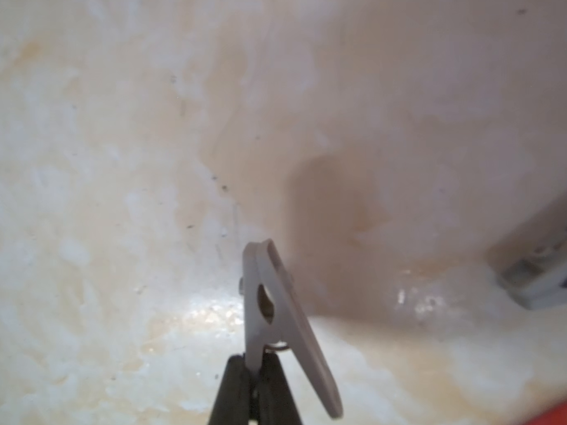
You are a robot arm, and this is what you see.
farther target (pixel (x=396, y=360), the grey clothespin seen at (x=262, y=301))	Pixel (x=396, y=360)
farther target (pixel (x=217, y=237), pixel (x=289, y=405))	Pixel (x=217, y=237)
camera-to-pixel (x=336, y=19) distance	92 millimetres
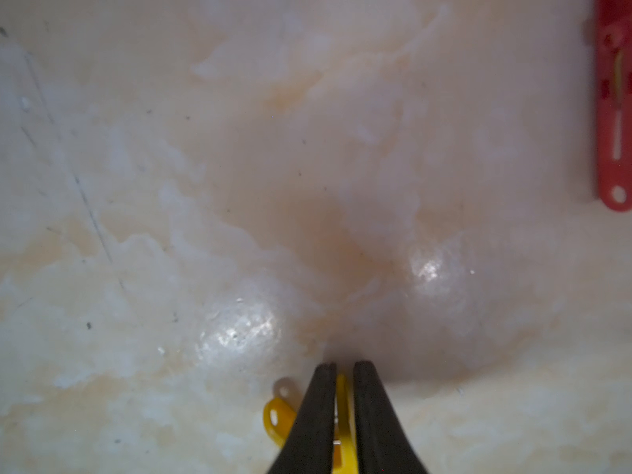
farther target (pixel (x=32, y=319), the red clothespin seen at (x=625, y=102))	Pixel (x=32, y=319)
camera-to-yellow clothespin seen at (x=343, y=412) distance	94 millimetres
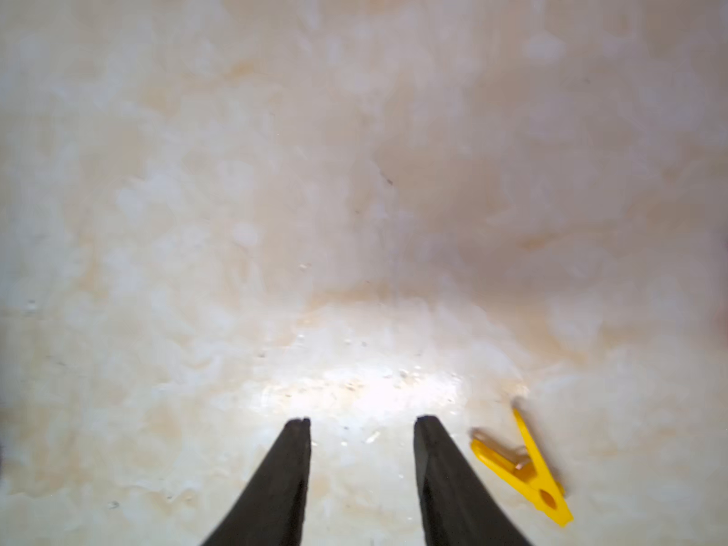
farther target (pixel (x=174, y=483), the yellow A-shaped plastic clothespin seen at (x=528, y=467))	Pixel (x=174, y=483)
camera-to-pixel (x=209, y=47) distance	172 millimetres
